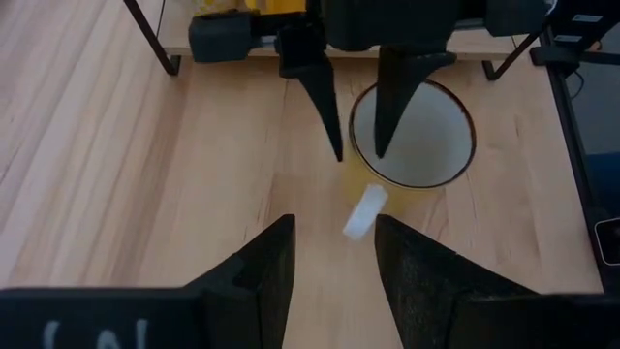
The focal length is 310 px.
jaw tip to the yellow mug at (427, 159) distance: 0.141 metres
